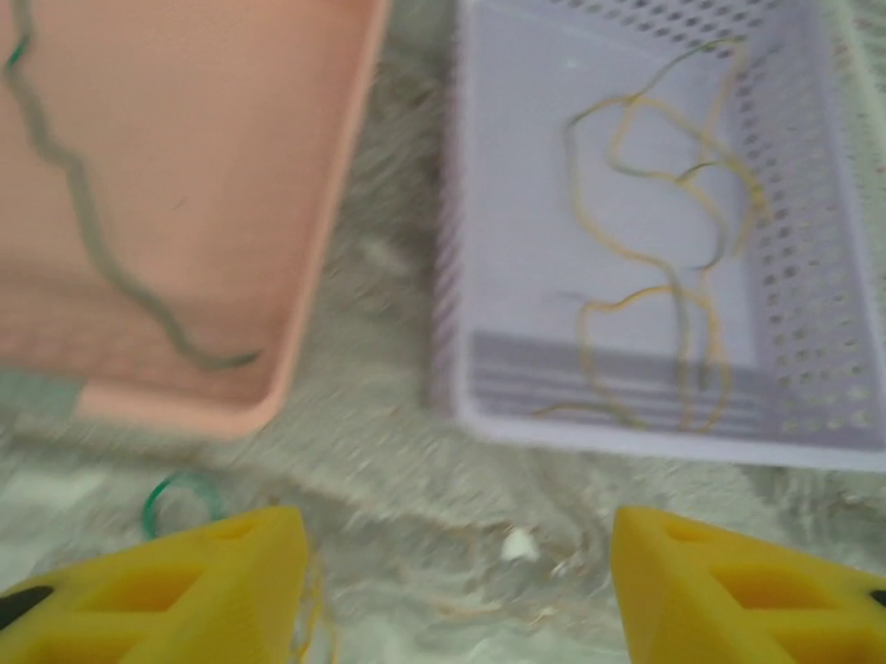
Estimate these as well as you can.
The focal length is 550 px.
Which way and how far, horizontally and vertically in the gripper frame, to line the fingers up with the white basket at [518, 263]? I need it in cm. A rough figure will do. 4 cm to the right, 4 cm down
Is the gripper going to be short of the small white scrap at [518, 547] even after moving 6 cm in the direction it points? yes
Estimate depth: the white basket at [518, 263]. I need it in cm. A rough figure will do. around 34 cm
